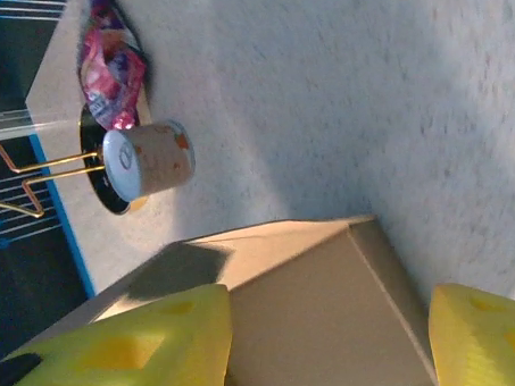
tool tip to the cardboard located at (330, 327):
28cm
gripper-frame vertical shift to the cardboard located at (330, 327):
22cm down
